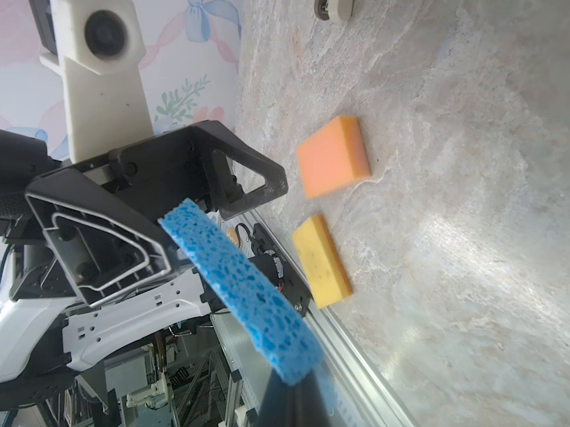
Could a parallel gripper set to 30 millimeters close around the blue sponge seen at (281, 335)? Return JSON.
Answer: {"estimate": true}
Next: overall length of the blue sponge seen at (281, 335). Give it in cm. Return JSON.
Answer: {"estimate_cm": 7.1}
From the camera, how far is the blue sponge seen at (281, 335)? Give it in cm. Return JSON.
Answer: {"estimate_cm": 8.4}
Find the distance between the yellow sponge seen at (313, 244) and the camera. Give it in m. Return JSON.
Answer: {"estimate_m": 0.429}
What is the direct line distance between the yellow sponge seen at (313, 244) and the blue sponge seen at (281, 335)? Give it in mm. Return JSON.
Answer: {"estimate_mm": 347}
